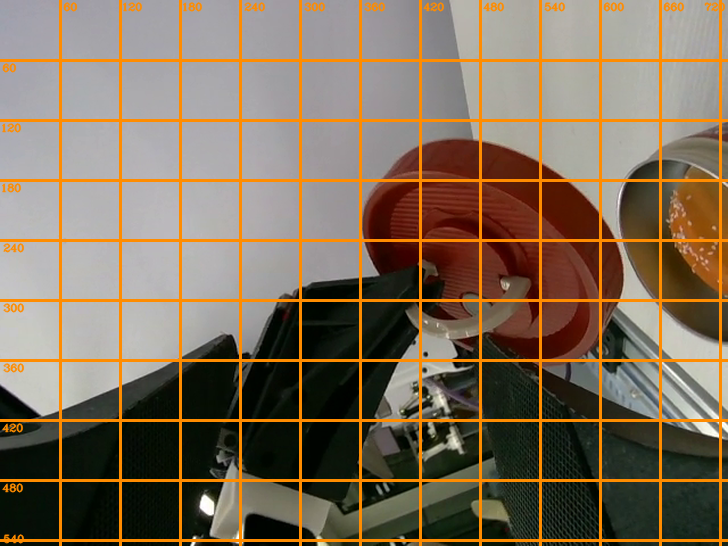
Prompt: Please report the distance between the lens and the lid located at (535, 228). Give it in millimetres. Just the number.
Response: 153

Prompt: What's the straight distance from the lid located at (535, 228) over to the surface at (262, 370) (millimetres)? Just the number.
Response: 158

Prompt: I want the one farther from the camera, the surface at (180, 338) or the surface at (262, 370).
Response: surface at (180, 338)

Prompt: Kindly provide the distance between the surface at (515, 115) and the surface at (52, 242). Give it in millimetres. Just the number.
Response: 686

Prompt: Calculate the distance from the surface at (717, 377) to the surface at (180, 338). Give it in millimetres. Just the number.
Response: 797

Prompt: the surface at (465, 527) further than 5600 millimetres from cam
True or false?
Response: false

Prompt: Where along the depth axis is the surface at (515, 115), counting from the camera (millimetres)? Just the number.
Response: 497

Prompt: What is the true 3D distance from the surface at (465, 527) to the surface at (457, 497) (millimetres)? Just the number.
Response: 232

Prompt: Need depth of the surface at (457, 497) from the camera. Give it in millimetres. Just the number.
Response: 3556

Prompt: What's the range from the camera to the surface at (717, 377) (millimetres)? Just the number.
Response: 341

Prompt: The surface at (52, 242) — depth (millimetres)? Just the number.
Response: 678

